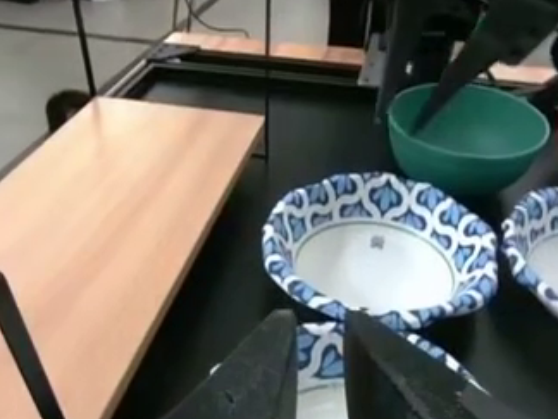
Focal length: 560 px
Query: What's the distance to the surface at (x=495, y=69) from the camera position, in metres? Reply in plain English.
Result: The estimated depth of the surface at (x=495, y=69) from the camera is 0.796 m.
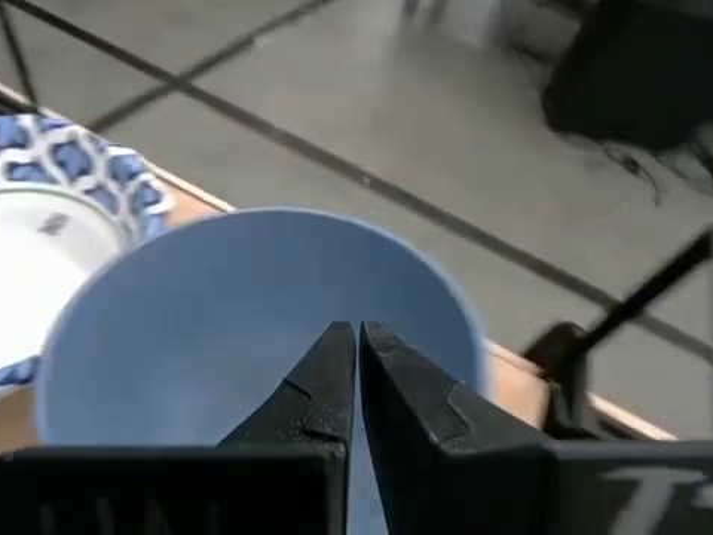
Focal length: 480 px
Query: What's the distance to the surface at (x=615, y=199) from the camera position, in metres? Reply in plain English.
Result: The estimated depth of the surface at (x=615, y=199) from the camera is 2.011 m.
